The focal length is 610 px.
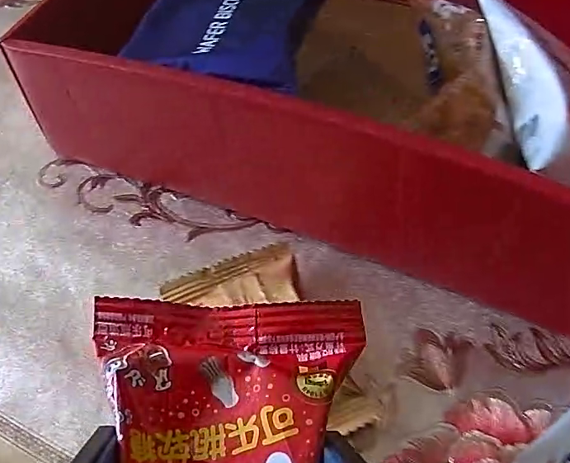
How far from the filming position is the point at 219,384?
13.7 cm

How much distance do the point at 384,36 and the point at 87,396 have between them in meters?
0.227

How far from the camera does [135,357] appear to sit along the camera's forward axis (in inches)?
5.39

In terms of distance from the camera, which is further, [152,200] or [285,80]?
[152,200]

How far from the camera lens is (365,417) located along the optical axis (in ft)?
0.628

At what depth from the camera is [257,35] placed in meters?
0.224

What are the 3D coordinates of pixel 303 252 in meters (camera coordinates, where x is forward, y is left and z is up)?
(0.235, -0.007, -0.008)

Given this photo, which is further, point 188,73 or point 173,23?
point 173,23

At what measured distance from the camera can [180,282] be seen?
0.734ft

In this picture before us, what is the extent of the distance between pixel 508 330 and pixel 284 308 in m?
0.103

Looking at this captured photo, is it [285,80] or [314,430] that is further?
[285,80]

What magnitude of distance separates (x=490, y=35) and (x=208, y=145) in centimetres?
13.7

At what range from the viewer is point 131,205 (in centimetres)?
25.3

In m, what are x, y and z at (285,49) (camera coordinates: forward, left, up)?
(0.217, -0.001, 0.066)

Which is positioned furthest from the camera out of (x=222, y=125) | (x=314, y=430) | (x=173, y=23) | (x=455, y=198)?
(x=173, y=23)

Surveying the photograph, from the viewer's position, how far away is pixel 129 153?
0.245 meters

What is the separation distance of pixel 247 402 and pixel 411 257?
0.326ft

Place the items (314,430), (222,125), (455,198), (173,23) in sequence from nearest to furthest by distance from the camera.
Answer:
(314,430) < (455,198) < (222,125) < (173,23)

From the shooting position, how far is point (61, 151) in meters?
0.270

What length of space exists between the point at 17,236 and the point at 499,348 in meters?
0.199

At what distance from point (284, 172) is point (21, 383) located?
4.82 inches

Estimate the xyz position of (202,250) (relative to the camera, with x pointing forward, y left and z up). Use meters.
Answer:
(0.237, 0.032, -0.007)

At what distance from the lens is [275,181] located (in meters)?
0.215
